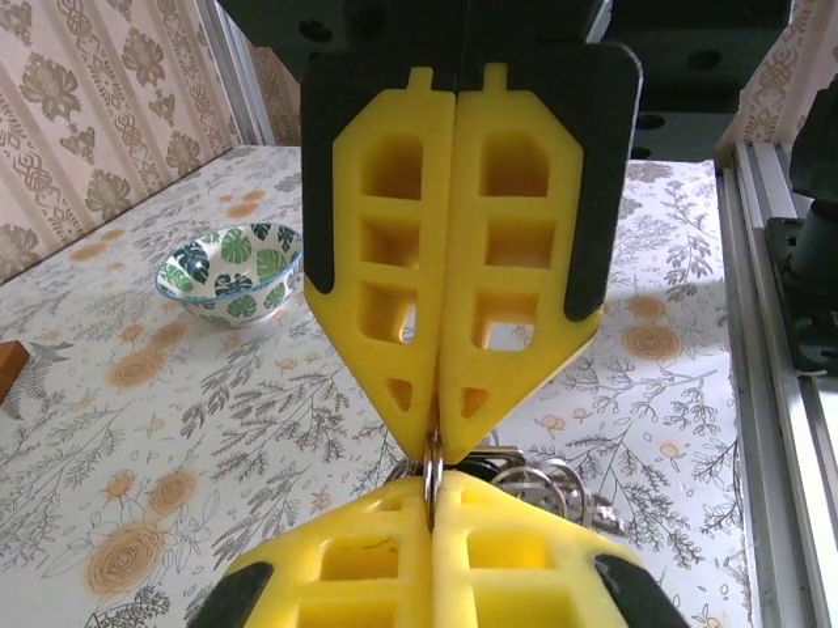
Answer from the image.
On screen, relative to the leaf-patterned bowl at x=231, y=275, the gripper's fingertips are lower.
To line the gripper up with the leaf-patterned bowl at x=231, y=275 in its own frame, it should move 182 mm left and 102 mm down.
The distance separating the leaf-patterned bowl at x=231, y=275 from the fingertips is 427 mm.
